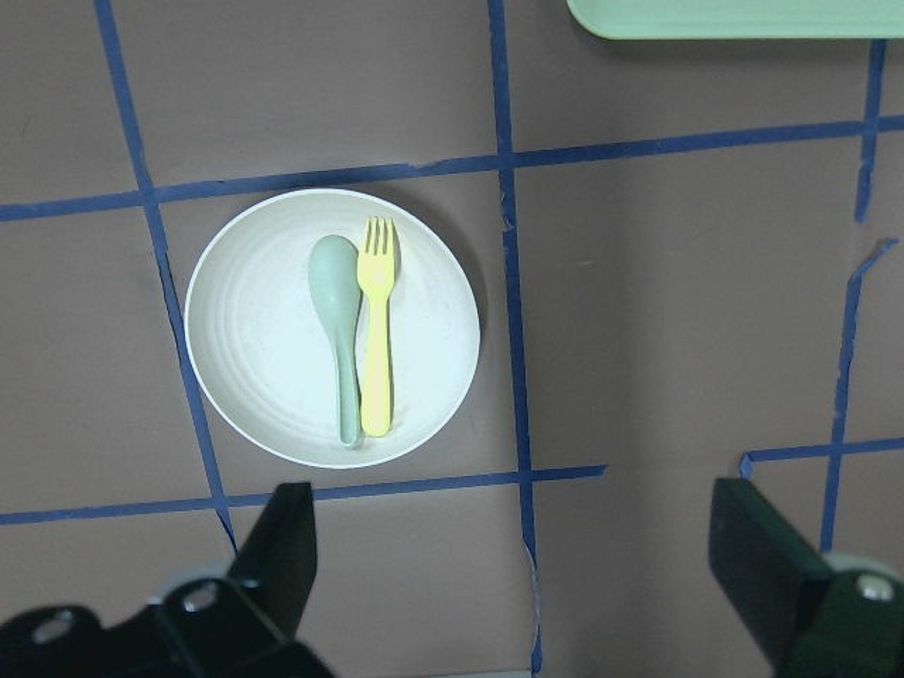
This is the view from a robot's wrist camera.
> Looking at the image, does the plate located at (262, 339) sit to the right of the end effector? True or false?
false
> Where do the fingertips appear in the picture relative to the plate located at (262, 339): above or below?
The fingertips appear below the plate located at (262, 339) in the picture.
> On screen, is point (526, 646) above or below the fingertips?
Point (526, 646) appears below the fingertips in the image.
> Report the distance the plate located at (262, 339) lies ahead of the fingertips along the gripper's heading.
12.1 in ahead.
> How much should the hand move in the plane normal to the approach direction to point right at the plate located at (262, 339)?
Move the gripper 6.4 in left and 1.1 in down.
